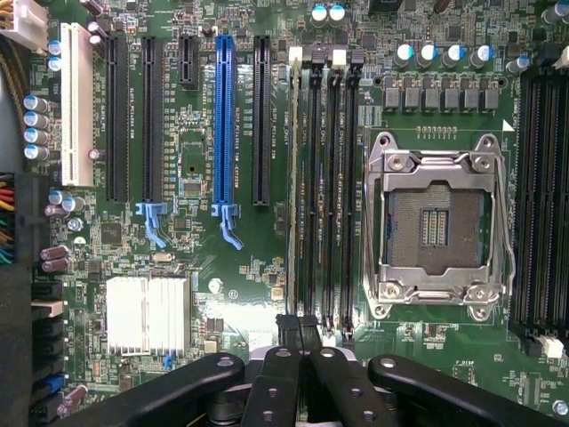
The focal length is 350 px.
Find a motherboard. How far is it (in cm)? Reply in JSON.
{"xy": [255, 160], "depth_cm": 19.4}
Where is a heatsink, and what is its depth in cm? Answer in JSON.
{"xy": [148, 313], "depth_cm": 19.1}
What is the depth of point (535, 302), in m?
0.189
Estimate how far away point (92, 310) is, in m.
0.205
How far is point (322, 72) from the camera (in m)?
0.182
